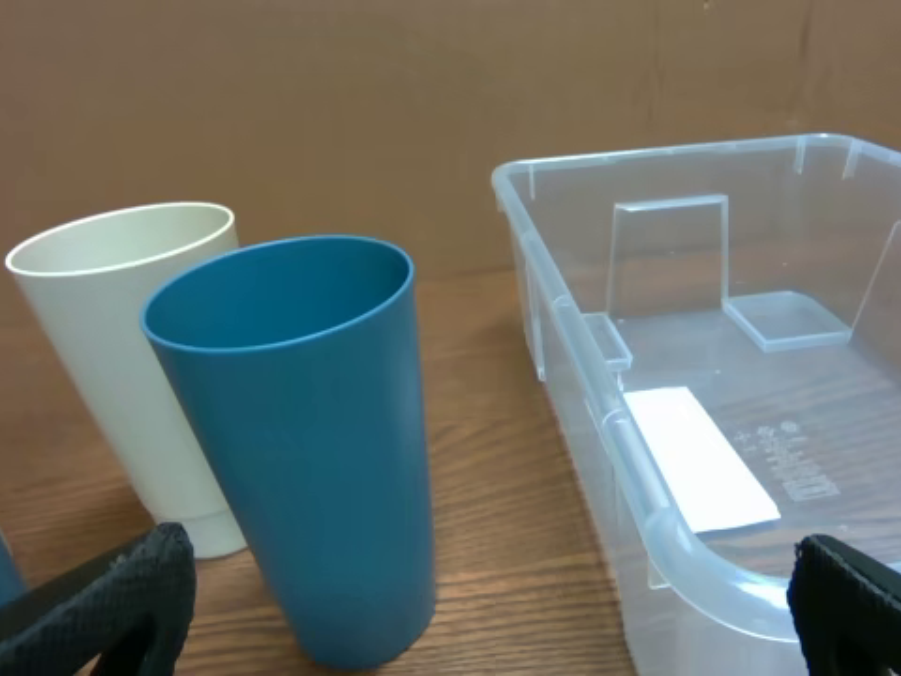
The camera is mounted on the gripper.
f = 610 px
Which sideways direction, left or right, would not bring the gripper nearer to the dark cup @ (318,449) as the camera sees it?
right

Sweeping left in the camera image, does the gripper travel away from or toward the dark cup?
toward

